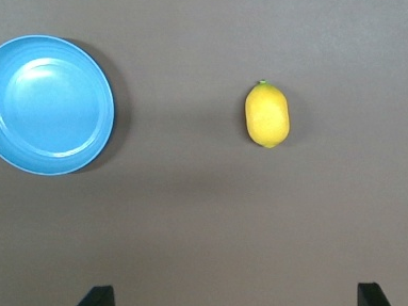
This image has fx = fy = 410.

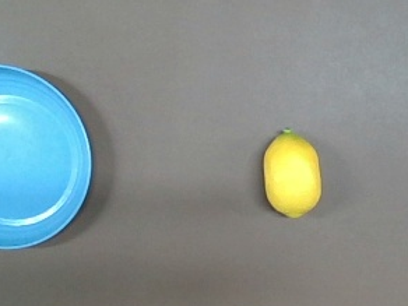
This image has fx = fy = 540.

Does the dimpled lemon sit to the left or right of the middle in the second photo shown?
right
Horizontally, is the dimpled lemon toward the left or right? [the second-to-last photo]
right
